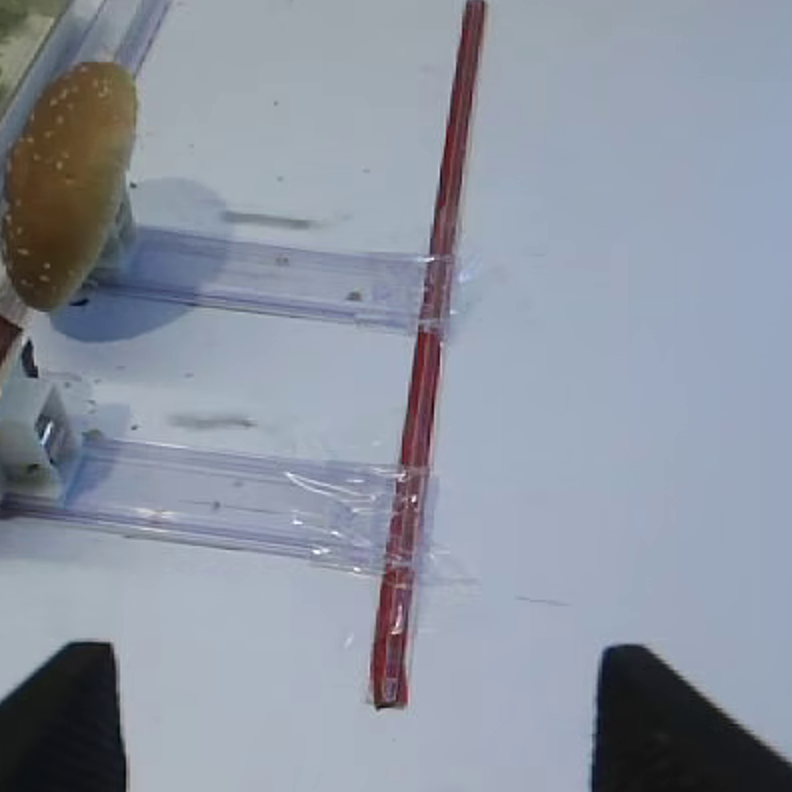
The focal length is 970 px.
Along the gripper's pointing direction, the red strip lies ahead of the fingertips by 263 mm.
Measured against the claw, the red strip lies right.
